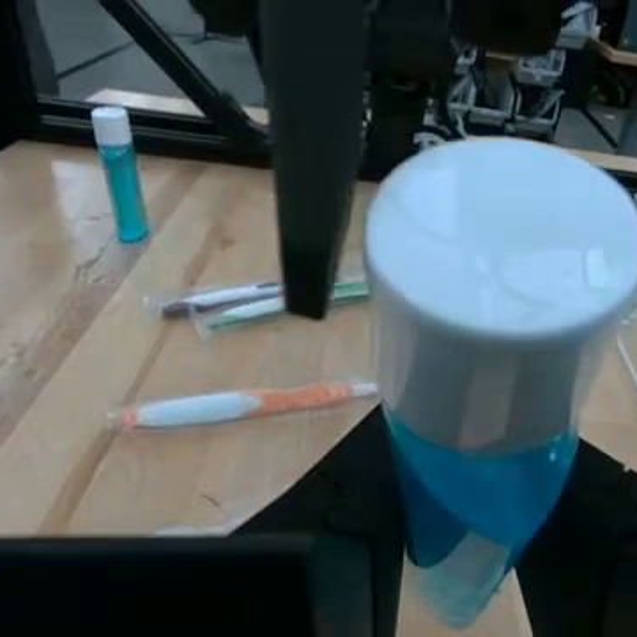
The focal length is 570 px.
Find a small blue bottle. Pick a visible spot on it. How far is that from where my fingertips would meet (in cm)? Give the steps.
Where the fingertips would meet: at (449, 418), depth: about 10.9 cm
Small blue bottle: at (110, 115), depth: about 37.5 cm
Forward = object depth - fingertip depth = 37.5 - 10.9 = 26.6 cm
Right of the fingertips: about -19.7 cm
Down from the fingertips: about -15.4 cm
Total distance = sqrt(forward^2 + right^2 + down^2) = sqrt(26.6^2 + (-19.7)^2 + (-15.4)^2) = 36.5 cm
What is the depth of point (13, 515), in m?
0.236
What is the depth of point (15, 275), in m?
0.369
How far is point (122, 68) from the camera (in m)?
3.382
